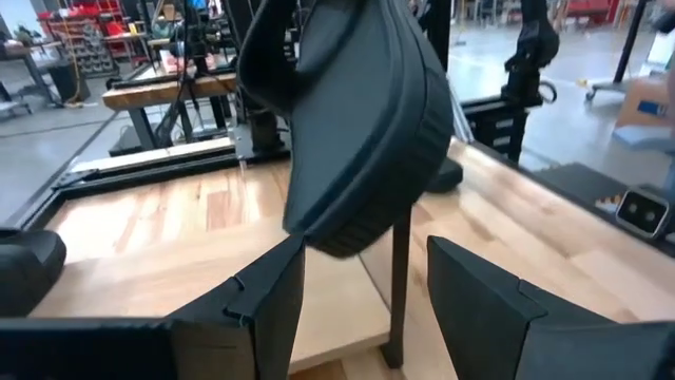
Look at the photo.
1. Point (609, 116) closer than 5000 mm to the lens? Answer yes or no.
yes
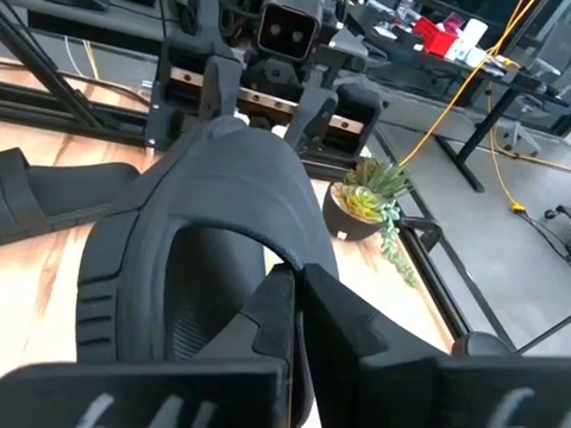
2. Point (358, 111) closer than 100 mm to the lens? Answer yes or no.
no
